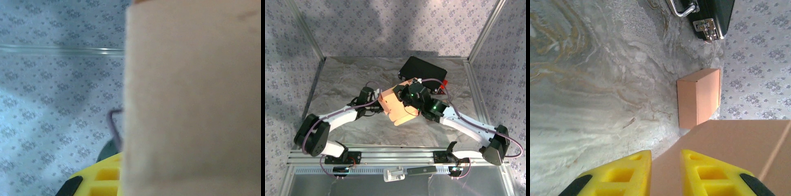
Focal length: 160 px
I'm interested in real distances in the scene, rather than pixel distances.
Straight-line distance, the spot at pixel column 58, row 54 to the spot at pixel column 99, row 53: 19.5 cm.
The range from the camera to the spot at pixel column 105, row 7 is 58.9 cm.
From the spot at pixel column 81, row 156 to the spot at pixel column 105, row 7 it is 57.9 cm.
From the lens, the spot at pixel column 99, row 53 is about 80.5 cm away.
